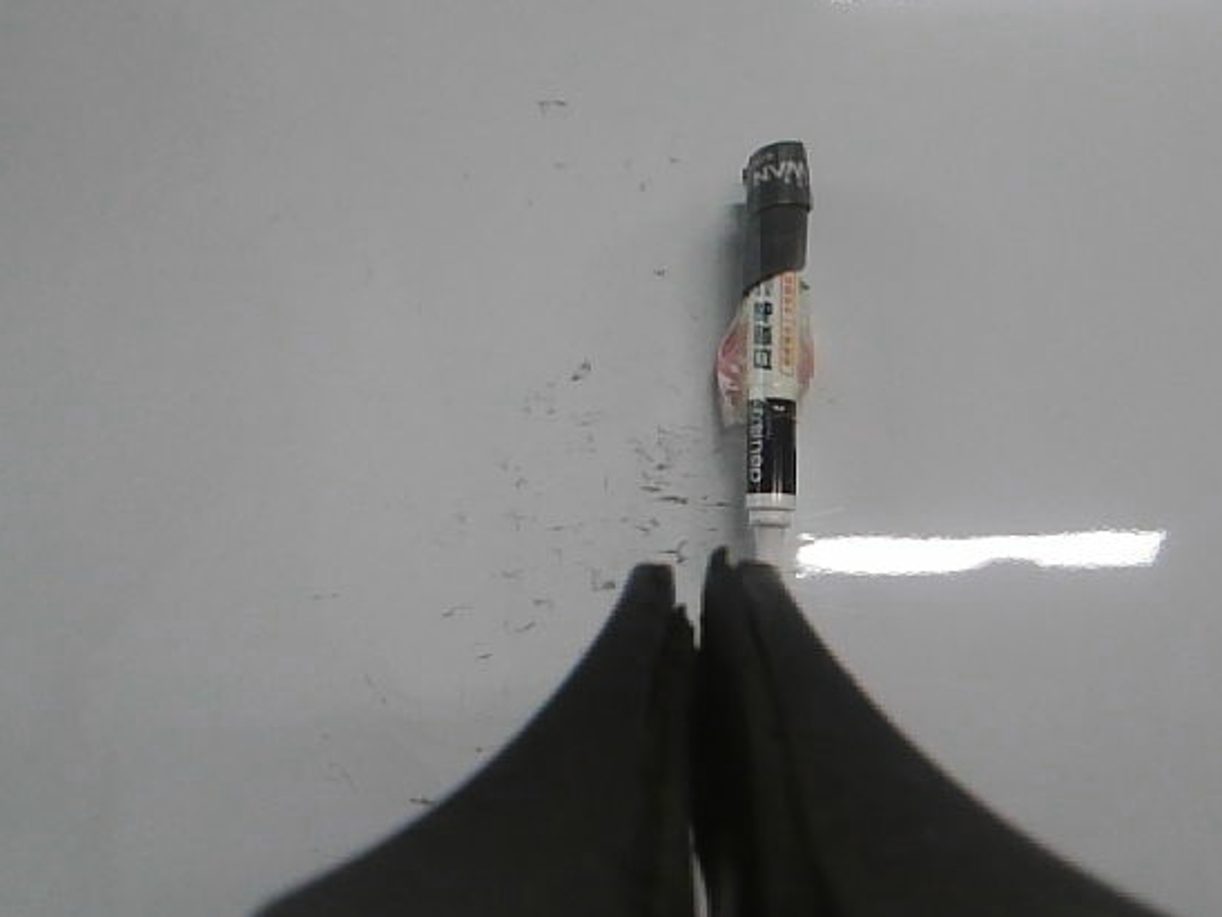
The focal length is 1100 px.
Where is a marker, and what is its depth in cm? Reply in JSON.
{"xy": [779, 179], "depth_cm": 32.9}
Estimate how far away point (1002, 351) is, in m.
0.346
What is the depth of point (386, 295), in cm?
35.5
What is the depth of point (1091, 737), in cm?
32.0
